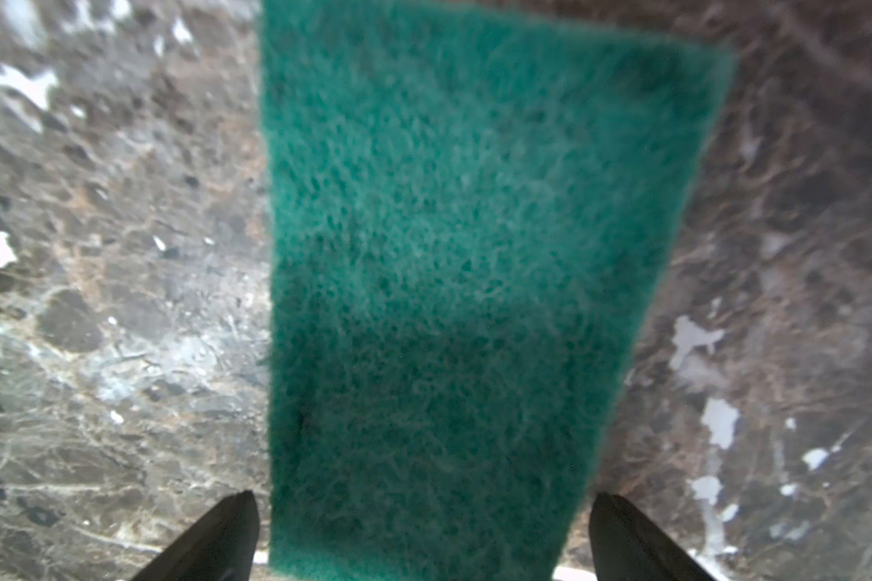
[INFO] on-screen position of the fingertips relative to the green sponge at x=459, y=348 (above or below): below
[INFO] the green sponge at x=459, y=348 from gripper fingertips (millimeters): 50
